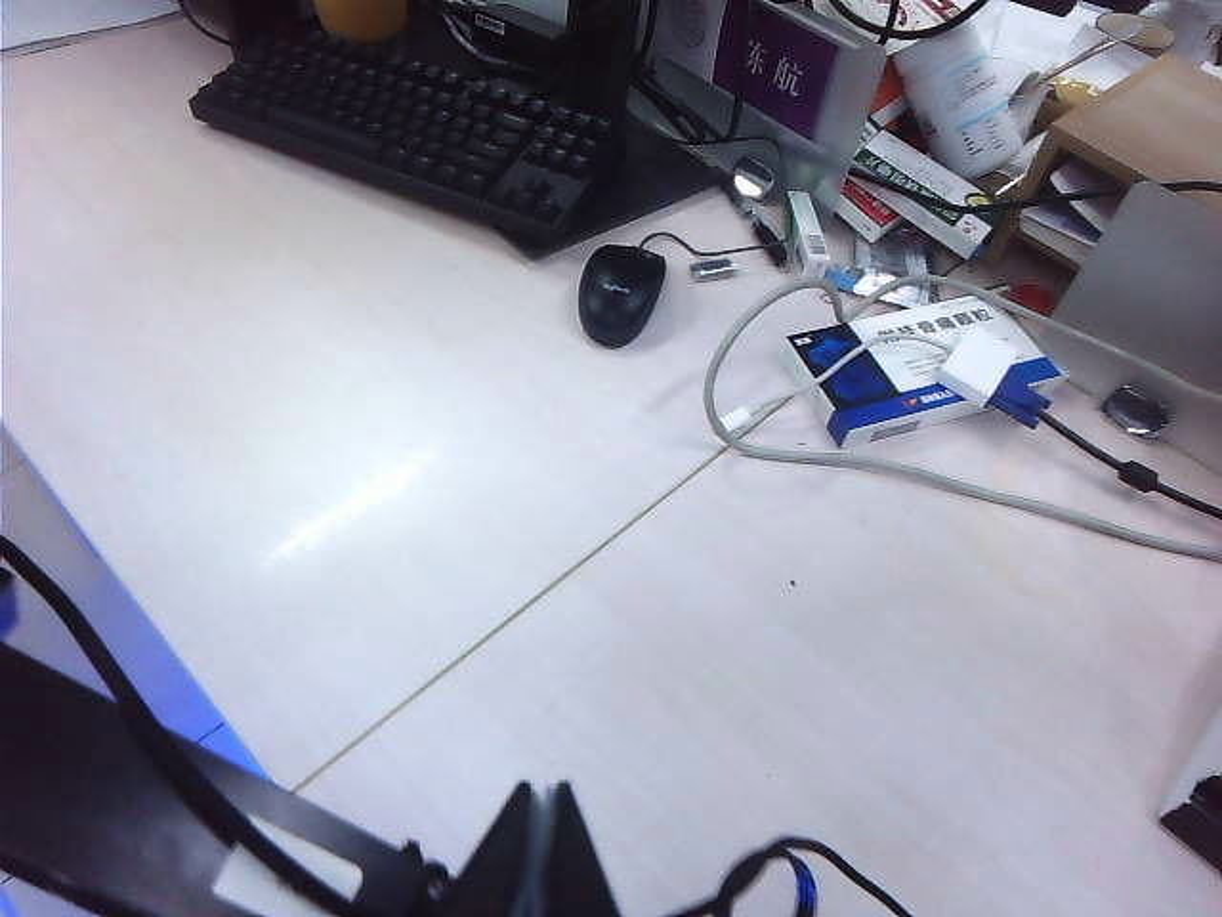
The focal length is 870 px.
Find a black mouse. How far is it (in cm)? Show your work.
Location: (621, 293)
Endpoints: (578, 282), (654, 308)
Apparent size = √((654 - 578)² + (308 - 282)²) = 80 px
True size ≈ 6.1 cm
Distance = focal length · true size / apparent size = 870 · 6.1 / 80 = 66.3 cm
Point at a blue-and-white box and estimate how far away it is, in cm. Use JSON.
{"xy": [915, 373], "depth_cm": 63.6}
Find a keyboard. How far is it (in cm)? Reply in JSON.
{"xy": [411, 125], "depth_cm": 73.6}
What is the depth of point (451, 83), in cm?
76.5
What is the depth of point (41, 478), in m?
0.537
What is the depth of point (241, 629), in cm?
48.8
